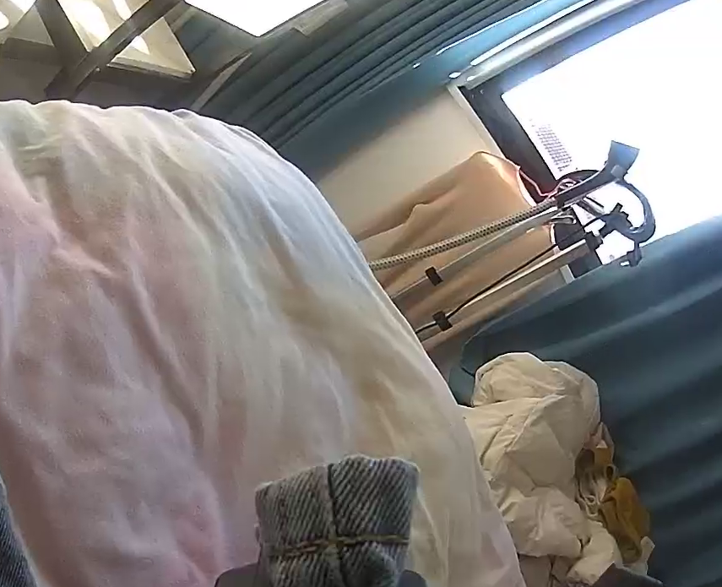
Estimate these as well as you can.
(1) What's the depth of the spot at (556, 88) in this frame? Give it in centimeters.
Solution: 147.7 centimeters.
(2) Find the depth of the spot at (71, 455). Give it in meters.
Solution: 0.164 meters.
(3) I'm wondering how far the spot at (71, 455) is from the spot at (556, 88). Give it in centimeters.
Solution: 166.9 centimeters.
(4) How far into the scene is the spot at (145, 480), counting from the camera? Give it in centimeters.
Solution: 18.9 centimeters.
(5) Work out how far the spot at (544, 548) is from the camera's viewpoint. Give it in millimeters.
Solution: 924 millimeters.
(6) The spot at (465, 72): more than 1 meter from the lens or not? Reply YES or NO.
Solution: YES.
